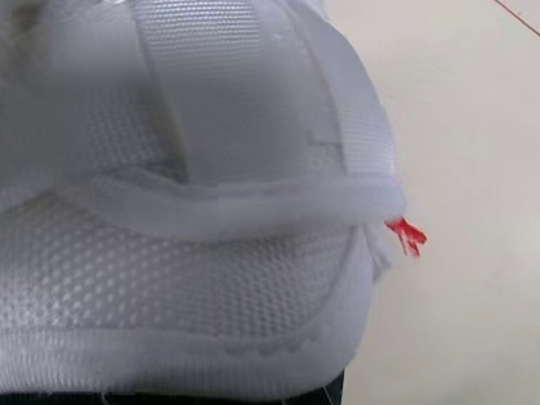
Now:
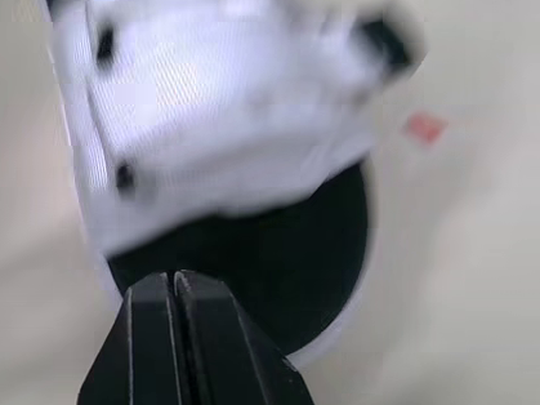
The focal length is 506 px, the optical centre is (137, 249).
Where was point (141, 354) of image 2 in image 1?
on the gripper
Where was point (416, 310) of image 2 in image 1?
out of view
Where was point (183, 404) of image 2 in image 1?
on the gripper
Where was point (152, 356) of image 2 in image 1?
on the gripper
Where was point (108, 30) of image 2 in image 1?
moved
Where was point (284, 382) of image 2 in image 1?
on the gripper
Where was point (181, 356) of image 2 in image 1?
on the gripper
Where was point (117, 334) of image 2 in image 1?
on the gripper
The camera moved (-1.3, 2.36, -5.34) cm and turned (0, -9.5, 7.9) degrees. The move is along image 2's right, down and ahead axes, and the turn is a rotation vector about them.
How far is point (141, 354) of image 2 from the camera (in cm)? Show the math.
In image 1: it moves with the camera, so can't triangulate
Depth ≈ 7.0 cm
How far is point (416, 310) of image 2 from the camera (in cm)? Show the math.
In image 1: out of view, so can't triangulate
Depth ≈ 15.7 cm
